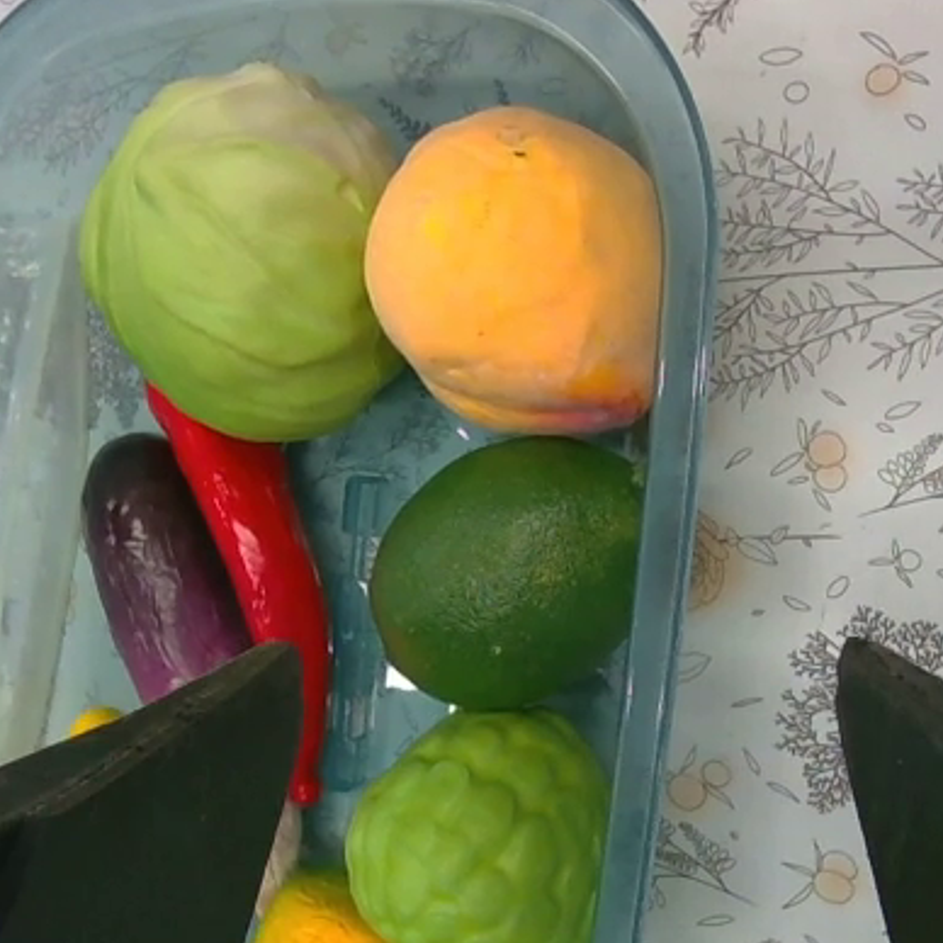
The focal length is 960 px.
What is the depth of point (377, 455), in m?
0.32
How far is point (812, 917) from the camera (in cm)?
26.8
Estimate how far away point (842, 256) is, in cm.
25.4
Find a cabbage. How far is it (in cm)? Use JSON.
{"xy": [227, 212], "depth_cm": 22.8}
